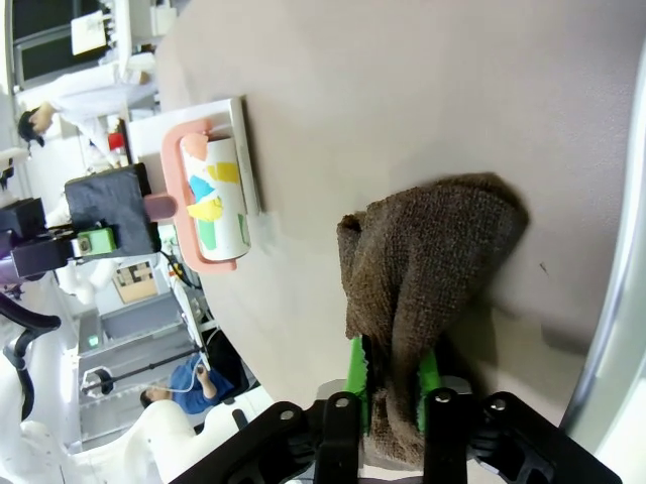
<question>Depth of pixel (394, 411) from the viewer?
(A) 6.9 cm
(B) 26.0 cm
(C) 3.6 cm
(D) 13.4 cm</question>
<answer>(D)</answer>
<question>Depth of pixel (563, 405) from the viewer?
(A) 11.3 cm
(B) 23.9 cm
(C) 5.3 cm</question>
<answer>(A)</answer>
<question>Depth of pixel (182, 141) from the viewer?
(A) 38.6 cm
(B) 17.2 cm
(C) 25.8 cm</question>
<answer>(C)</answer>
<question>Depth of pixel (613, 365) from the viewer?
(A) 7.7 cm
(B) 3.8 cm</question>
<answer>(A)</answer>
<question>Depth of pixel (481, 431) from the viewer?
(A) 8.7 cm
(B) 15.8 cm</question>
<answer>(A)</answer>
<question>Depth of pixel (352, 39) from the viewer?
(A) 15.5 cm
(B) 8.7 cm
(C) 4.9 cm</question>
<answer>(A)</answer>
